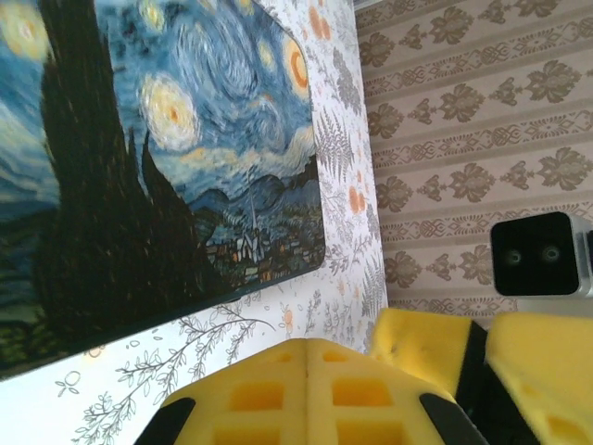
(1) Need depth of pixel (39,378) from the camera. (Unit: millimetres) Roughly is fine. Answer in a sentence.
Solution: That's 135 mm.
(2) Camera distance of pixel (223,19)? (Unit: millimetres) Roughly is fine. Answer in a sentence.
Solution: It's roughly 138 mm from the lens.
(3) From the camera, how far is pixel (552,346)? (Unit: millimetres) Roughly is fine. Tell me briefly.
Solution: Looks like 97 mm.
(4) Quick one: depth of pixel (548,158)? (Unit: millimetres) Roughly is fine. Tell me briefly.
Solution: Estimated at 568 mm.
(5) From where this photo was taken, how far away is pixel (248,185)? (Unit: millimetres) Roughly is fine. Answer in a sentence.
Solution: It's about 142 mm away.
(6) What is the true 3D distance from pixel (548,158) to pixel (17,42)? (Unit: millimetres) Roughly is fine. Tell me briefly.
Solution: Around 675 mm, point to point.
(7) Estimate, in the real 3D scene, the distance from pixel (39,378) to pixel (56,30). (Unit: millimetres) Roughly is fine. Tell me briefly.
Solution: Straight line: 124 mm.
